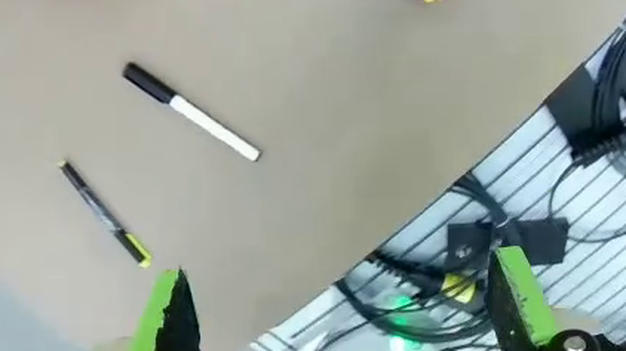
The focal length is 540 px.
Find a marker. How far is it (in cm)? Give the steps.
Position in the image: (135, 74)
Endpoints: (124, 68), (259, 157)
Size in pixels = √((259 - 124)² + (157 - 68)²) = 162 px
Physical size ≈ 13.7 cm
Depth = focal length × physical size / size in pixels = 540 × 13.7 / 162 = 45.7 cm
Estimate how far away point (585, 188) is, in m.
0.570
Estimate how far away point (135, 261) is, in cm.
52.1
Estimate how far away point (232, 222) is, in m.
0.484
